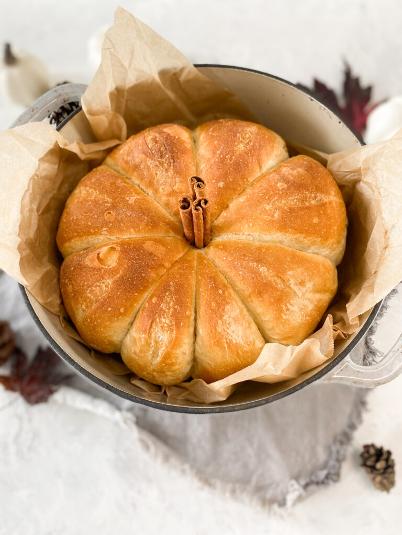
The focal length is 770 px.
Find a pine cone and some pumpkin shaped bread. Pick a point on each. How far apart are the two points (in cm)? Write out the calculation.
Pine cone: at (379, 466), depth ≈ 65.1 cm
Pumpkin shaped bread: at (213, 280), depth ≈ 52.7 cm
Gap in the image plane ≈ 21.5 cm
Depth gap = 65.1 − 52.7 = 12.4 cm
Distance = √(gap in the image plane² + depth gap²) = √(21.5² + 12.4²) = 24.8 cm
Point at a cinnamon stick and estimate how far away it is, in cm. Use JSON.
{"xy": [186, 217], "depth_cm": 51.3}
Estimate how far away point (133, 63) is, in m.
0.573
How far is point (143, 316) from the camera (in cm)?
53.0
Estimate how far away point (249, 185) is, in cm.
55.8
